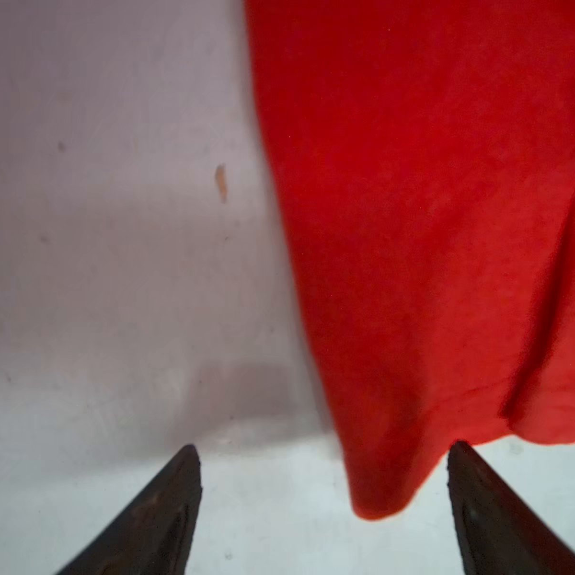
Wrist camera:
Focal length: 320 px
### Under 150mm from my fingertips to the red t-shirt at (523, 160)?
Yes

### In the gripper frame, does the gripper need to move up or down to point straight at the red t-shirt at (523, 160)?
Up

